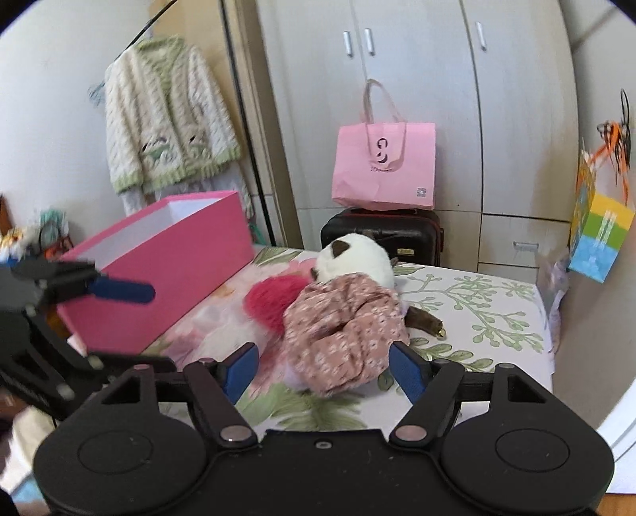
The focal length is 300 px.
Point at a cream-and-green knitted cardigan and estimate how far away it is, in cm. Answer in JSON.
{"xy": [169, 126], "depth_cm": 90.3}
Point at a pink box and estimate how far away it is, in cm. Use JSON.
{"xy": [184, 244], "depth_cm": 32.9}
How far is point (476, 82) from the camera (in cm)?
64.9
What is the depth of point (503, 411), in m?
0.057
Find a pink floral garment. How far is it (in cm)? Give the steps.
Position in the image: (343, 325)
Endpoints: (284, 351), (401, 312)
Apparent span = sqrt((401 - 284)**2 + (351 - 312)**2) = 123 px
Actual span ~ 8.4 cm
Distance = focal length * actual span / apparent span = 300 * 8.4 / 123 = 20.5 cm
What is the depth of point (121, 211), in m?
1.370
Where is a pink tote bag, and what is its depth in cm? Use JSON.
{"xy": [385, 164], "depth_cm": 80.7}
